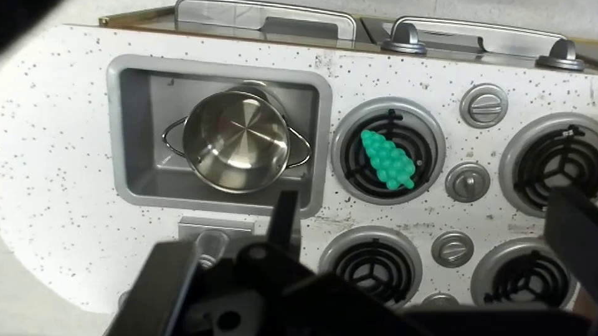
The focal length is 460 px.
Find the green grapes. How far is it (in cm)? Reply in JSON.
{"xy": [387, 161], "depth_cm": 49.9}
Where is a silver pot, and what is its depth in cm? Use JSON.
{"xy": [237, 142], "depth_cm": 58.3}
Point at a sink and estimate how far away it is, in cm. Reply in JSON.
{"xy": [116, 132], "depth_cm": 53.5}
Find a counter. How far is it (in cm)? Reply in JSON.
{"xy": [47, 146], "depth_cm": 54.1}
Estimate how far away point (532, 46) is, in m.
0.624
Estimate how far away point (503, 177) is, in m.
0.544
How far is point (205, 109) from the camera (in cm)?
55.5
